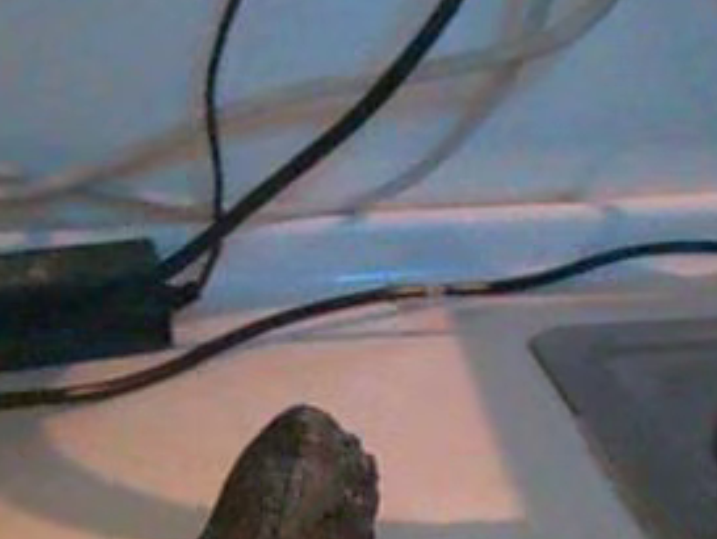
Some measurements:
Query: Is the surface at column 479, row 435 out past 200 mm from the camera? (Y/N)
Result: Y.
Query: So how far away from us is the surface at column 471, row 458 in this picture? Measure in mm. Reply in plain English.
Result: Maybe 343 mm.
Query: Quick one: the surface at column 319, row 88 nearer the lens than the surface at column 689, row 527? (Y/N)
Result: N.
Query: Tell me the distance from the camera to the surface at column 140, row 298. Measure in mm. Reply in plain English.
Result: I'd estimate 427 mm.
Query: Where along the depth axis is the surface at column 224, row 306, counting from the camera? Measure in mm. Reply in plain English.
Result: Close to 465 mm.
